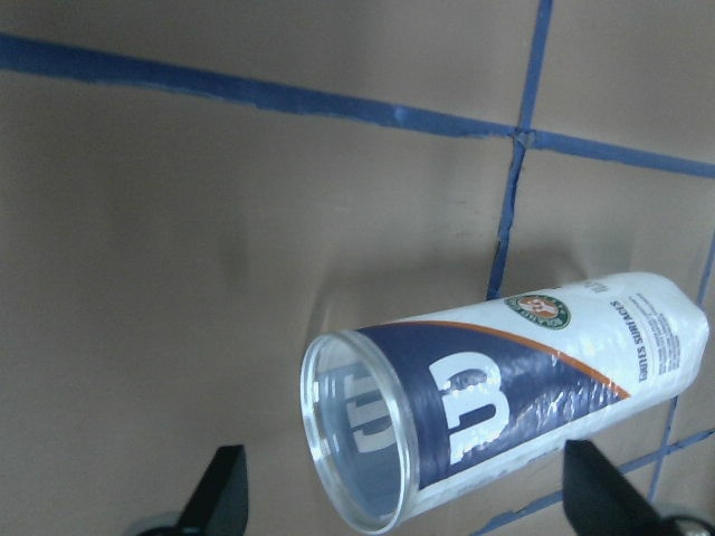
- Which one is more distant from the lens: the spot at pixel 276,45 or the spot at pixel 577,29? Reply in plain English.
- The spot at pixel 577,29 is deeper.
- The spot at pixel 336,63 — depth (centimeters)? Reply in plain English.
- Close to 20.4 centimeters.
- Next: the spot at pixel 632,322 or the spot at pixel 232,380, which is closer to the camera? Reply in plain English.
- The spot at pixel 232,380, it seems.
